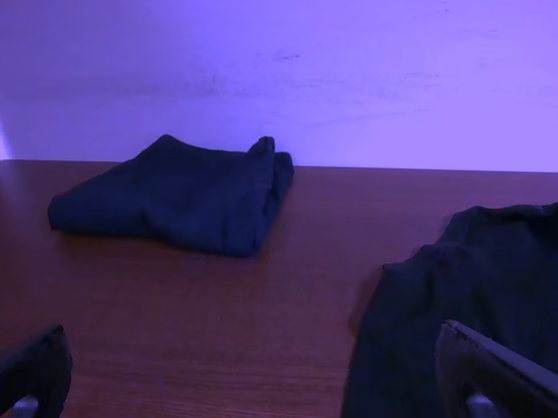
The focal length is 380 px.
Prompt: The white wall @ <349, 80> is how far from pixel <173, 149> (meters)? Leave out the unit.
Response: 0.283

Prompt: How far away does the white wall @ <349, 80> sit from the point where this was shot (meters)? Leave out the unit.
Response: 0.564

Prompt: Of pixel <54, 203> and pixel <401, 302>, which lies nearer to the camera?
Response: pixel <401, 302>

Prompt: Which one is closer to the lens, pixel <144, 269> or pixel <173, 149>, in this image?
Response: pixel <144, 269>

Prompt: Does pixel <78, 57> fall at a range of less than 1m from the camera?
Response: Yes

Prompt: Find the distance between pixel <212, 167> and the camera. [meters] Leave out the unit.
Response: 0.548

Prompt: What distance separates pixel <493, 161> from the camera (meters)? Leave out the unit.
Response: 0.612

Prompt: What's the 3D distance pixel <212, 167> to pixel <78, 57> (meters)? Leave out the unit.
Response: 0.285

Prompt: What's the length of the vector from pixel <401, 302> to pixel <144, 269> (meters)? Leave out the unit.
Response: 0.258

